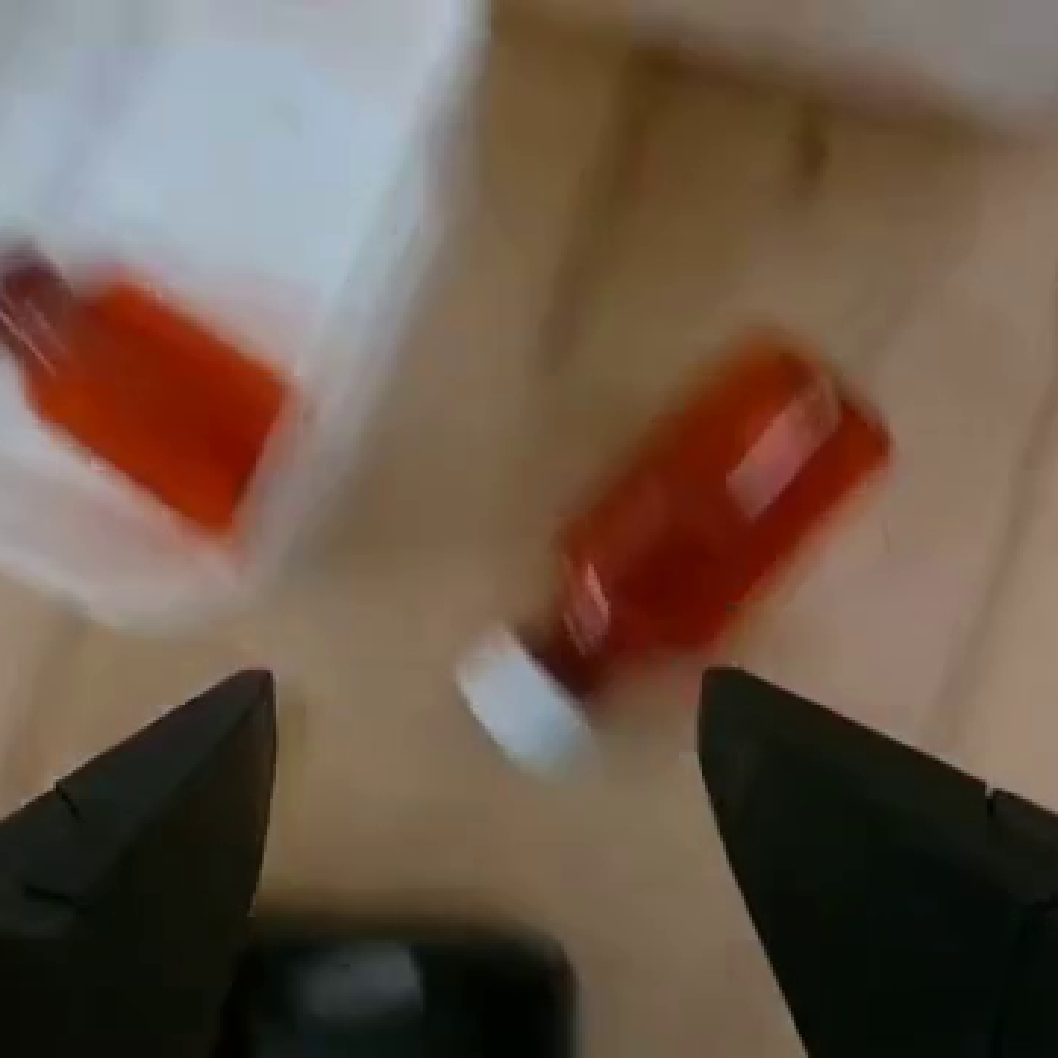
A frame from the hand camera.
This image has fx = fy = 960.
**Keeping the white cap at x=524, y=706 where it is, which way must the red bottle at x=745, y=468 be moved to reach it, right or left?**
left

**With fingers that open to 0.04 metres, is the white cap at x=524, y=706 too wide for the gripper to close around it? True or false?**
False

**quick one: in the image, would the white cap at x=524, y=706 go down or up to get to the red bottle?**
up

